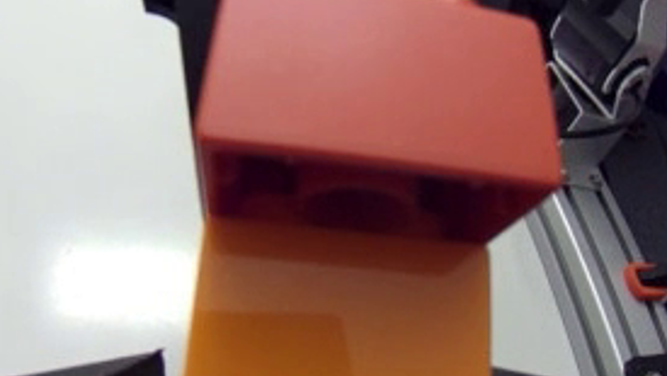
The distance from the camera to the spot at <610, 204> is 0.421 m.
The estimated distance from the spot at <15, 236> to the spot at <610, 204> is 0.442 m.
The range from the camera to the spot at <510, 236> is 0.418 m.
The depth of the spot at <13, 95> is 0.363 m.
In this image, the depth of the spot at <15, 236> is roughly 0.289 m.
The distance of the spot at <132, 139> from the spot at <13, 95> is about 0.106 m.
